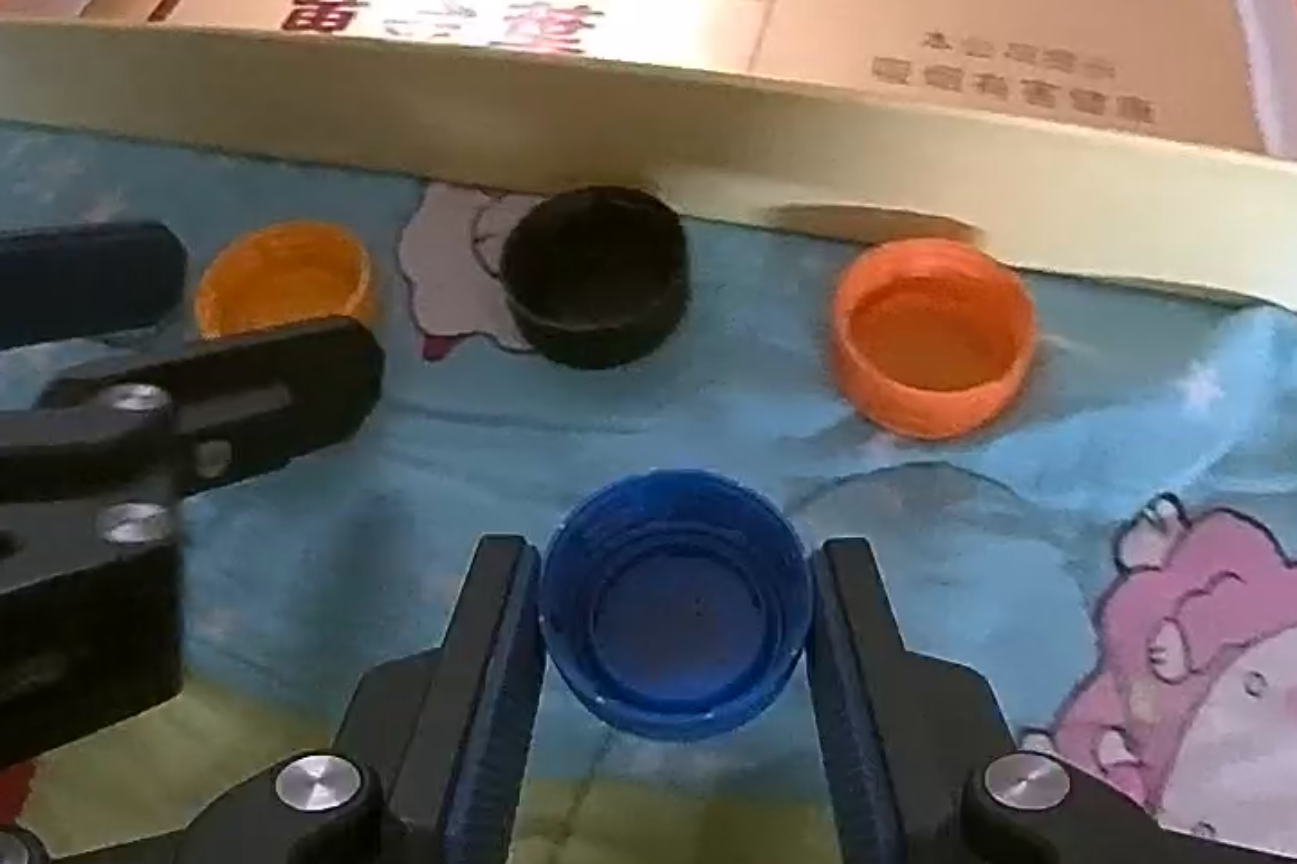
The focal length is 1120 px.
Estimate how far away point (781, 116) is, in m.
0.171
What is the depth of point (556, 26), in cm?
23.1
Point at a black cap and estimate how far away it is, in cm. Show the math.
Location: (597, 278)
Opposite edges: (500, 276), (688, 276)
Size in the image = 688 - 500 = 188 px
Real size: about 3.1 cm
Depth = focal length * real size / size in the image = 1120 * 3.1 / 188 = 18.5 cm
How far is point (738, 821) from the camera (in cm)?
12.9
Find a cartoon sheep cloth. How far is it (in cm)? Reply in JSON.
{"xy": [1249, 702], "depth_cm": 13.2}
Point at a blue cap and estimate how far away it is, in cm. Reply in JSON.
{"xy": [679, 588], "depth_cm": 12.3}
